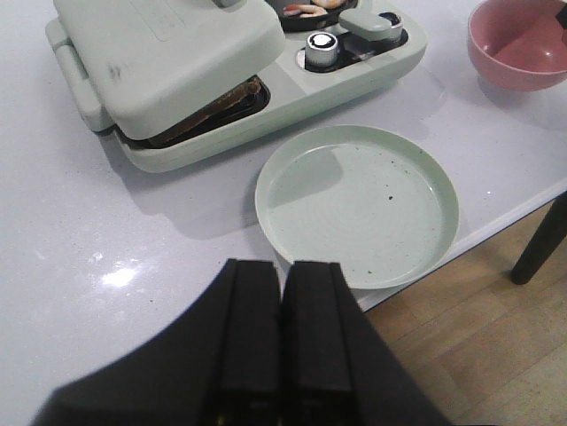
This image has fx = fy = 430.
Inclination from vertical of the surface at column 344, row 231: 90 degrees
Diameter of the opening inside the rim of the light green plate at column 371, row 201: 6.5 inches
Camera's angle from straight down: 34 degrees
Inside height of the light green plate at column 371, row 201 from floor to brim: 0.6 inches
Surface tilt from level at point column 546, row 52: 42 degrees
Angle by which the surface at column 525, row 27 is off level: 69 degrees
